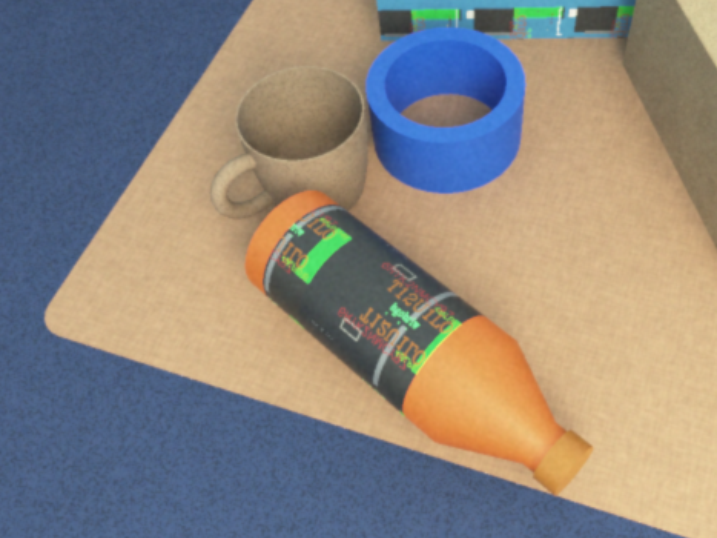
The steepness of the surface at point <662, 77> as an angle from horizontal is 90°.
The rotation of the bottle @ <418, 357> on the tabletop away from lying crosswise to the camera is 46°.
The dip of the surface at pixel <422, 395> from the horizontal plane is 52°.
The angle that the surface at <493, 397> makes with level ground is 29°.
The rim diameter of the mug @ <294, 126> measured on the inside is 7.3 centimeters.
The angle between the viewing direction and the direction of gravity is 34°.
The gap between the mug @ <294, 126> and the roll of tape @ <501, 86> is 0.6 centimeters.
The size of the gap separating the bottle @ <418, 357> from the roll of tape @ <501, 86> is 5.7 centimeters.
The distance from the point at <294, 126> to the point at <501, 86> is 13.7 centimeters.
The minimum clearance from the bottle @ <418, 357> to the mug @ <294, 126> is 1.0 centimeters.
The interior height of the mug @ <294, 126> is 5.8 centimeters.
